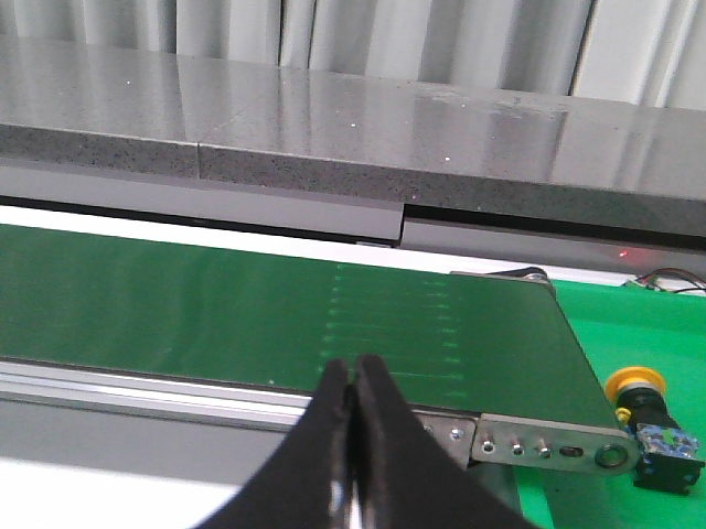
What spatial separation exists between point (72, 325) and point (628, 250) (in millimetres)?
542

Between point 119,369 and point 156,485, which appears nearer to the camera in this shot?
point 119,369

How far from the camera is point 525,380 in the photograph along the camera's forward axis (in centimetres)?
30.6

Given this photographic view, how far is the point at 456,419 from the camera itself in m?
0.279

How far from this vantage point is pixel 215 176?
581 mm

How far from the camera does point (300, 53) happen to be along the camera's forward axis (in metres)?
1.082

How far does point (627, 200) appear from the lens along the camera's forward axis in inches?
21.91

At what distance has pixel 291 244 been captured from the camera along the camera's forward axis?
23.50 inches

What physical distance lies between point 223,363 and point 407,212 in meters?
0.350

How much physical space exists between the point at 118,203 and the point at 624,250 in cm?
56.0

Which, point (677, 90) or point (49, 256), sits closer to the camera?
point (49, 256)

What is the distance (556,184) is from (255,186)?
0.315 meters

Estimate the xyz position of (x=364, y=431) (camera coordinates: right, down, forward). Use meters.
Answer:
(0.002, 0.029, 0.088)

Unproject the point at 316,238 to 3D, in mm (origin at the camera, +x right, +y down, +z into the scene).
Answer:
(-38, -15, 617)

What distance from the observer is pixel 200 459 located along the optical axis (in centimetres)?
32.4

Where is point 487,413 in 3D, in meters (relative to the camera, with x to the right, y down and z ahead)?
(0.070, 0.083, 0.278)

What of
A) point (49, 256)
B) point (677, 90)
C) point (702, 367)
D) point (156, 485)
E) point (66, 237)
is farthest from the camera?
point (677, 90)

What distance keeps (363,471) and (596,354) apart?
0.425 m

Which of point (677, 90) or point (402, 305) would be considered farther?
point (677, 90)

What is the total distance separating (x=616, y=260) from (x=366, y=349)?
404 mm

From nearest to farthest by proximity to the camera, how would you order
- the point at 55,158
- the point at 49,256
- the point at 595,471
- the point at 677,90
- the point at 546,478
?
the point at 595,471 → the point at 546,478 → the point at 49,256 → the point at 55,158 → the point at 677,90

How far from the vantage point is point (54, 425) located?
0.319 m

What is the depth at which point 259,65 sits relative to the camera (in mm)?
1068
